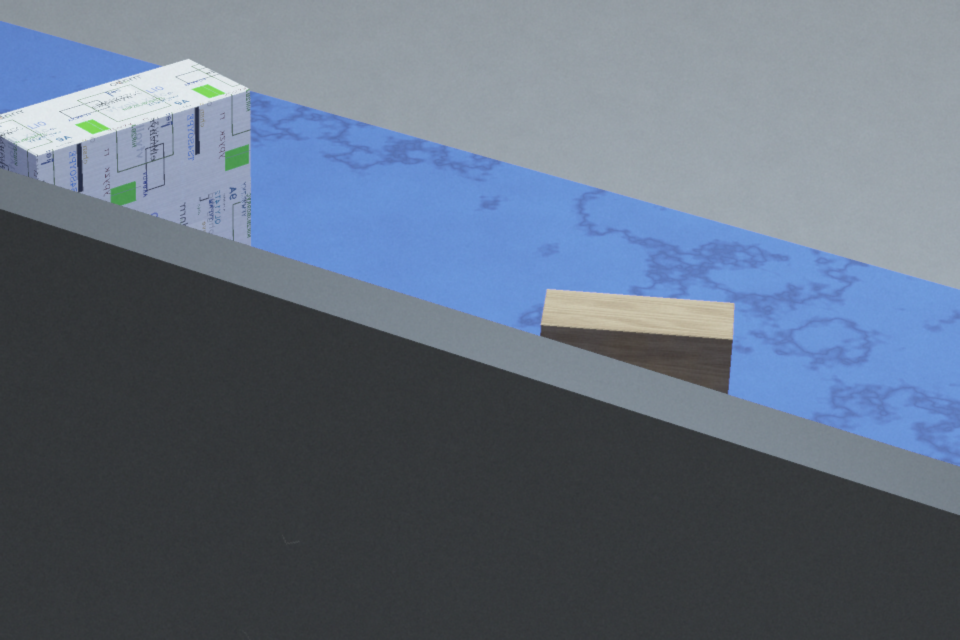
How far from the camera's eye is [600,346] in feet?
3.93

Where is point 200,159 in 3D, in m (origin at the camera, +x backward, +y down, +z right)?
(-1.671, -0.097, -0.169)

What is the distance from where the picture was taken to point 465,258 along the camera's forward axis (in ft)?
6.22

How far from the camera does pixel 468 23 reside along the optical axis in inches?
178.99

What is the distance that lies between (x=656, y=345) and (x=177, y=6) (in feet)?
11.37

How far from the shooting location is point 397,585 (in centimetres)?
71.4

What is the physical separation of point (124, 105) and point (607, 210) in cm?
44.6

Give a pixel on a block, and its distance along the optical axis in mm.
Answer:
(647, 332), 1192 mm

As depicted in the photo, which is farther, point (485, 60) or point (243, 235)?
point (485, 60)

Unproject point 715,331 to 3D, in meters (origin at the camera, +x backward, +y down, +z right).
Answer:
(-1.194, 0.005, 0.102)

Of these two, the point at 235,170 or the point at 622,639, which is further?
the point at 235,170

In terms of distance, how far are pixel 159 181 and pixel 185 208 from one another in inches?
1.19

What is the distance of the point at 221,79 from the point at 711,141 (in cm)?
252.0

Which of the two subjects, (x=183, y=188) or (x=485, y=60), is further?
(x=485, y=60)

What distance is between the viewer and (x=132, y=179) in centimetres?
163.9

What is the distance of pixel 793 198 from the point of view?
398.4cm

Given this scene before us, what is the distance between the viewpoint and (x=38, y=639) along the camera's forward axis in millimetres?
797

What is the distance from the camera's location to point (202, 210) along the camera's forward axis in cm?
168.8
